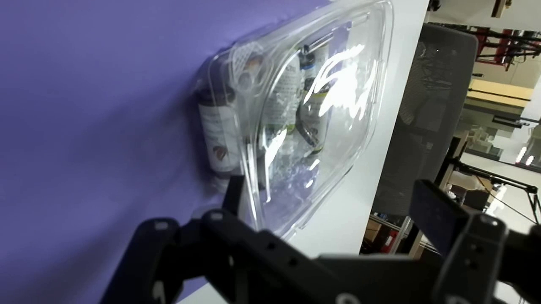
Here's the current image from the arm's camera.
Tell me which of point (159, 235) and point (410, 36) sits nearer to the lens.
It looks like point (159, 235) is nearer.
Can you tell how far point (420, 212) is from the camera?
Estimated at 15.0 cm.
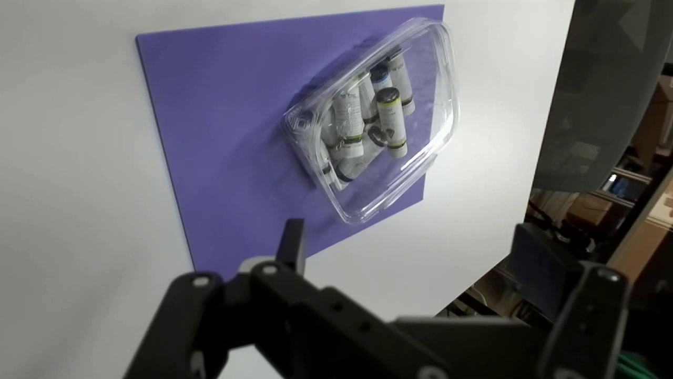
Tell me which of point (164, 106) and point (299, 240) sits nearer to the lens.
It looks like point (299, 240) is nearer.
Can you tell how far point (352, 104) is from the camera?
Estimated at 34.2 cm.
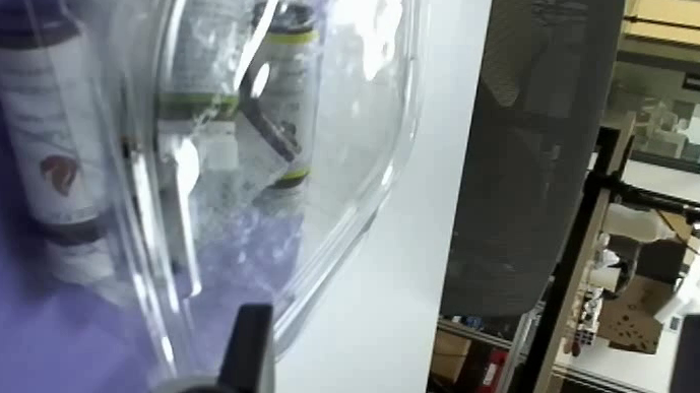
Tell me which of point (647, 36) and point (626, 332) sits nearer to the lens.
It looks like point (626, 332) is nearer.
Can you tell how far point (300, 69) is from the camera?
Estimated at 24.9 cm.
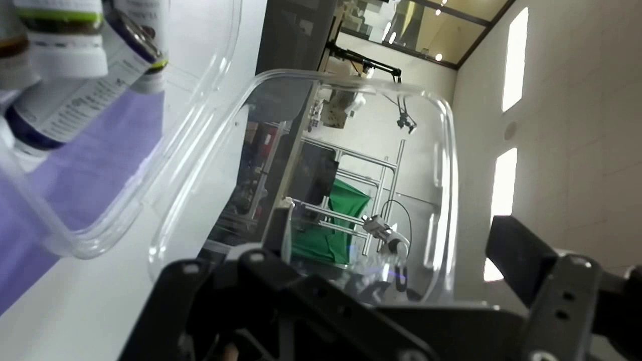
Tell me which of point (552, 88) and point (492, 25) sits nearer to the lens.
It looks like point (552, 88) is nearer.
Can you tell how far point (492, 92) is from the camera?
Estimated at 405.8 cm.
